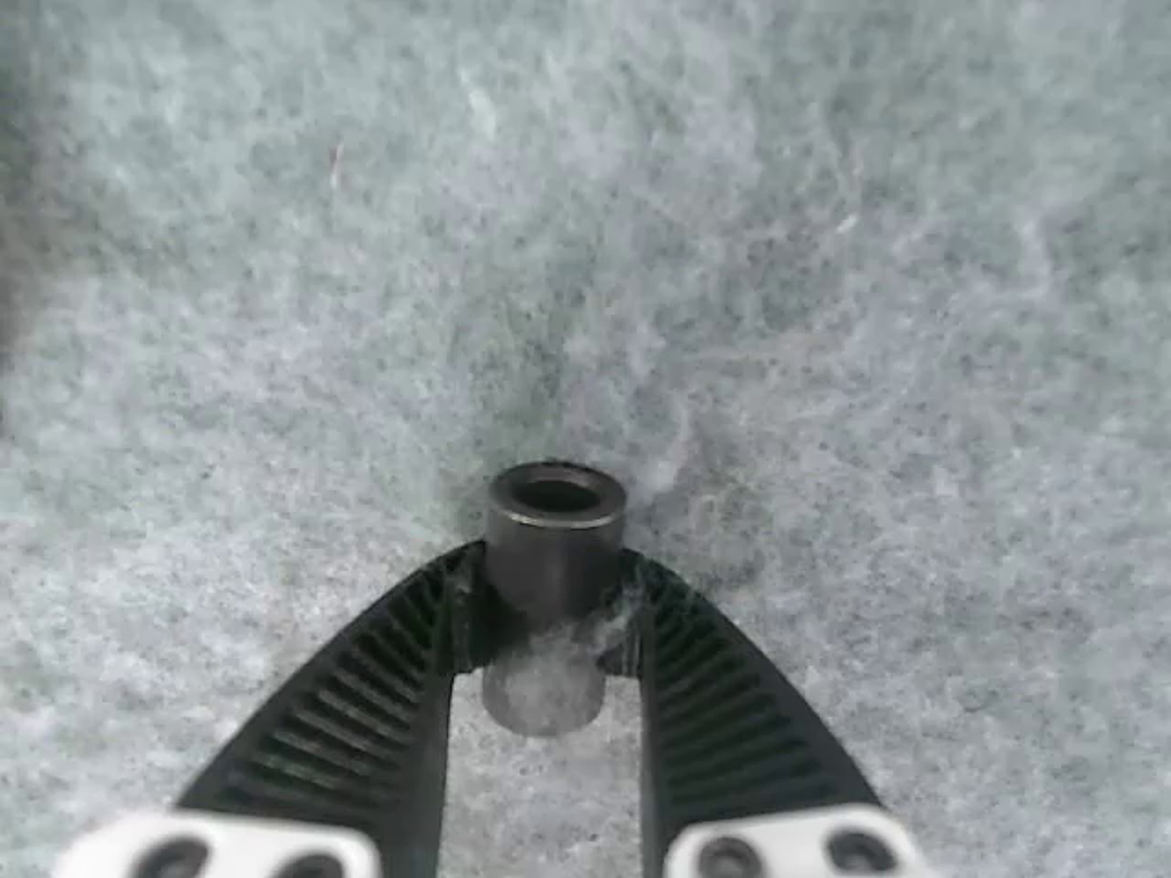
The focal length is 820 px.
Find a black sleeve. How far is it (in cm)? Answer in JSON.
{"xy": [553, 522], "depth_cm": 10.2}
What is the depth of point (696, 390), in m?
0.114
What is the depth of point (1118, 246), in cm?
10.7
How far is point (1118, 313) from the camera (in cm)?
11.0
